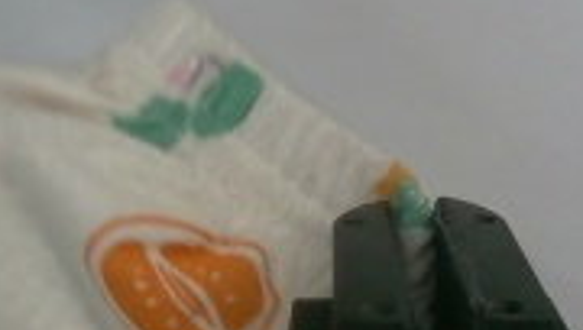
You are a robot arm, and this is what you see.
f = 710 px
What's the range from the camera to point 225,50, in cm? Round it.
Roughly 15 cm.
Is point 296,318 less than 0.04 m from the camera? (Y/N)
N.
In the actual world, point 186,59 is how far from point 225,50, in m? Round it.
Roughly 0.01 m.
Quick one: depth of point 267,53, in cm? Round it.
Roughly 17 cm.
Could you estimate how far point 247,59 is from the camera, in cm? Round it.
Roughly 16 cm.
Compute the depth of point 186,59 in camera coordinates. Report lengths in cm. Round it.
Roughly 14 cm.
